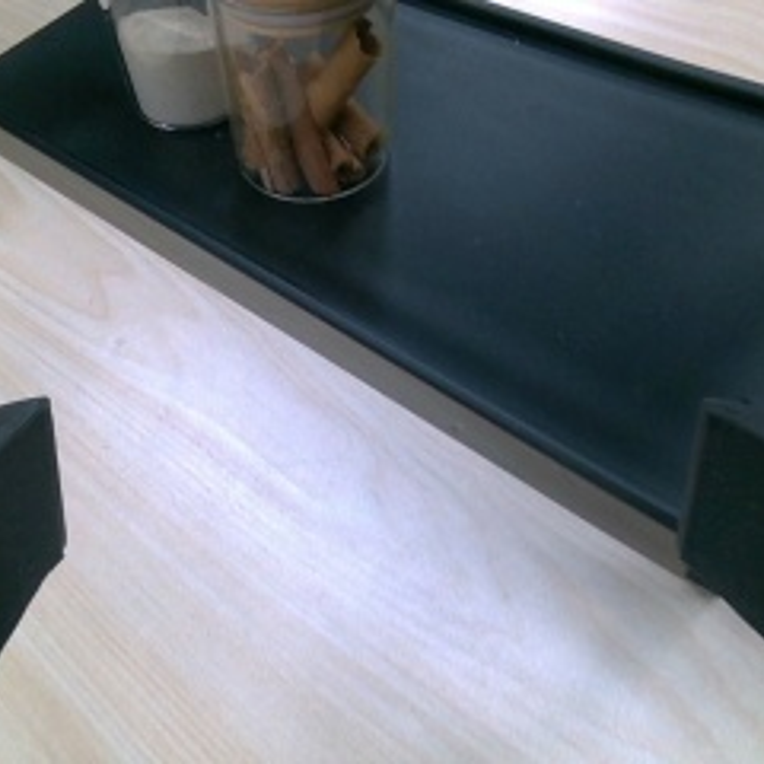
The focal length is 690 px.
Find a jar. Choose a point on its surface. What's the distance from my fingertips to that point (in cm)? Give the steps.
Where the fingertips would meet: pixel (362, 421), depth ≈ 11.2 cm
Jar: pixel (307, 49), depth ≈ 22.8 cm
Ahead = object depth - fingertip depth = 22.8 - 11.2 = 11.6 cm
Right of the fingertips ≈ -0.9 cm
Down from the fingertips ≈ -11.6 cm
Distance = √(ahead² + right² + down²) = √(11.6² + (-0.9)² + (-11.6)²) = 16.4 cm
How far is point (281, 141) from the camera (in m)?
0.26
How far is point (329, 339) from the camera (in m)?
0.25
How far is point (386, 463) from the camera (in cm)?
22.5
